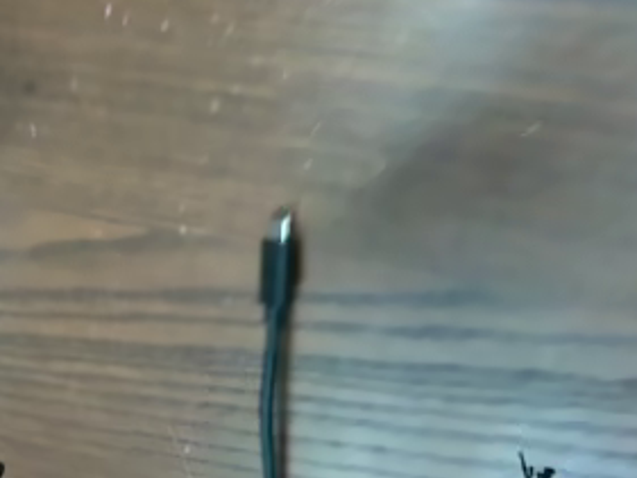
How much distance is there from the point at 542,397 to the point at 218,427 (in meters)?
0.11

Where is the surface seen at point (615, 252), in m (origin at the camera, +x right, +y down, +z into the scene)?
(0.080, 0.004, 0.204)

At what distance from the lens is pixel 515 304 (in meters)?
0.22

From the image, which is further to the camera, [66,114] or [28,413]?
[28,413]

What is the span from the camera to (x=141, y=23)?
229 millimetres

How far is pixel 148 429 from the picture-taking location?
10.75 inches

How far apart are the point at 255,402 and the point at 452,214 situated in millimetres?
96

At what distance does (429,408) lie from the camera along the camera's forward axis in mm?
234

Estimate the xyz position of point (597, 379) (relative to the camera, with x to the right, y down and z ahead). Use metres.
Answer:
(0.079, 0.040, 0.215)

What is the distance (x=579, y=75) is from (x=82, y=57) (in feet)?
0.50

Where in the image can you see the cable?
(273,413)

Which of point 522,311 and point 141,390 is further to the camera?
point 141,390

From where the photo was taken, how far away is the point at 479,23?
0.652 ft

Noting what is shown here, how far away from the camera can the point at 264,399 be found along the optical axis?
0.25m

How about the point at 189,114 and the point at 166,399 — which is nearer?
the point at 189,114

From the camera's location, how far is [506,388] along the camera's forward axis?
224mm

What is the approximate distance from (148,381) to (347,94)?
5.09 inches

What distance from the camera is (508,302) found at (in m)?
0.22
